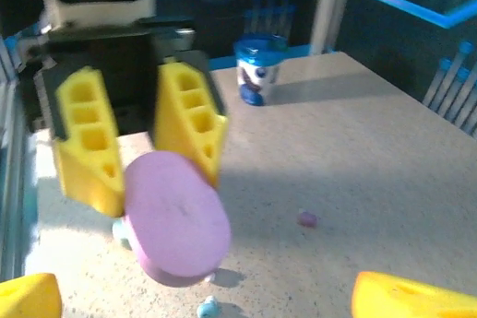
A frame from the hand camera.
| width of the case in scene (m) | 0.041 |
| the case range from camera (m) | 0.146 |
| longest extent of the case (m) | 0.059 |
